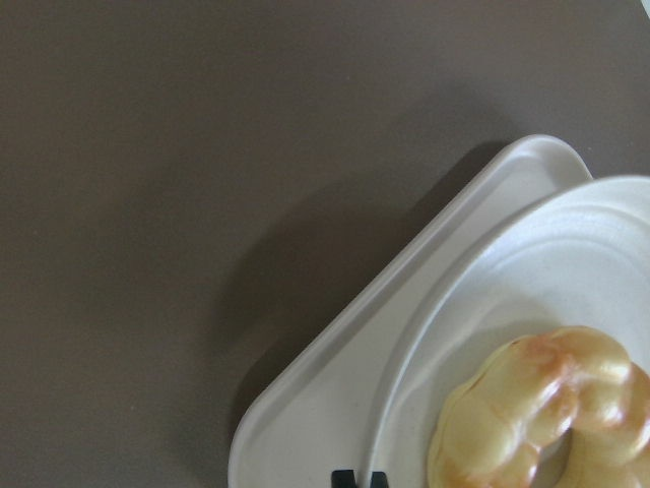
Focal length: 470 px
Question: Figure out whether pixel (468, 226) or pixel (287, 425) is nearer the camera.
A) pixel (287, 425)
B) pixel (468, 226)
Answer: A

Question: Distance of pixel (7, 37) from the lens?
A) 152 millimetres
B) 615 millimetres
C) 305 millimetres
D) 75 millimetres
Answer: A

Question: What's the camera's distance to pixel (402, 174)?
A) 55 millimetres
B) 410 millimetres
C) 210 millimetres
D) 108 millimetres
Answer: C

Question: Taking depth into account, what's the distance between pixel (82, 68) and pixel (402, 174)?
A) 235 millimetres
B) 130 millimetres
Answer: B

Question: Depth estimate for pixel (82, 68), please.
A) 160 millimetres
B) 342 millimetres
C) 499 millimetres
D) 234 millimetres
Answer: A

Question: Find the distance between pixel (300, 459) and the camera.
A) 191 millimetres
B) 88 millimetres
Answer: A

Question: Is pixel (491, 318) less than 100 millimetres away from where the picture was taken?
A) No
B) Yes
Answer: A

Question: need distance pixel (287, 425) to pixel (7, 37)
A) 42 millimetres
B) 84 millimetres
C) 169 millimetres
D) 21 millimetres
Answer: C

